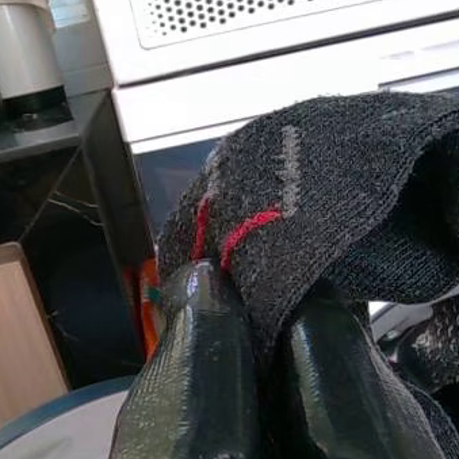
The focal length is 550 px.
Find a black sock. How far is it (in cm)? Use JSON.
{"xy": [344, 187], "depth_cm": 8.3}
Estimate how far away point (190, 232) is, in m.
0.120
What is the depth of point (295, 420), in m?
0.062
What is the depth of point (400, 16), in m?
0.452
